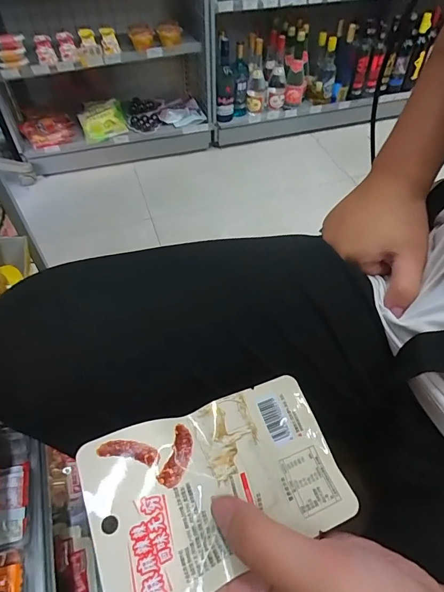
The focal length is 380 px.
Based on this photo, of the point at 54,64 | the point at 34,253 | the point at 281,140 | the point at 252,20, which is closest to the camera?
the point at 34,253

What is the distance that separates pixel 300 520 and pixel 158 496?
81 millimetres

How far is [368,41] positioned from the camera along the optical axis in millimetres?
1539

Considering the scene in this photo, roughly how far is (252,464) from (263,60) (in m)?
1.77

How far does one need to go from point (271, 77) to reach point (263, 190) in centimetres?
45.2

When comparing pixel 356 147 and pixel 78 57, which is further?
pixel 356 147

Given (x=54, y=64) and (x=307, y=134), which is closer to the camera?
(x=54, y=64)

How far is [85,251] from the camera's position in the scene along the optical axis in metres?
1.53

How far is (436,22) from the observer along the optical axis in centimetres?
159.3

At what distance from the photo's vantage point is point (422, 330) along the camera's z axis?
280 mm

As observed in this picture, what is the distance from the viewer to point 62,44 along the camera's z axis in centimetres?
128.6

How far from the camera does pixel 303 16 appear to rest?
5.001 feet

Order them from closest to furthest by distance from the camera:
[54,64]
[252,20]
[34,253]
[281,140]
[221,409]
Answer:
[221,409] → [34,253] → [54,64] → [252,20] → [281,140]

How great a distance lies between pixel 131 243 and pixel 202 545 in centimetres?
149.1

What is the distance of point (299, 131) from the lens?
1708 millimetres

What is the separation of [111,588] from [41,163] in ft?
5.33

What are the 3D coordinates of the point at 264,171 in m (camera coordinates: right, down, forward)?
(0.192, -0.557, 1.718)

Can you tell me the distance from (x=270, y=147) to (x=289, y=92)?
23.1 cm

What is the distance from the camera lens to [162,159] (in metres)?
1.61

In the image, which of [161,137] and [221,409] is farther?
[161,137]

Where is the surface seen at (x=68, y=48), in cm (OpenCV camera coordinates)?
(-51.5, -82.9, 128.6)

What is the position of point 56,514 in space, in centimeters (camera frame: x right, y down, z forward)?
(-21.9, 28.9, 50.7)

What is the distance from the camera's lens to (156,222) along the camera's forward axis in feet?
4.78
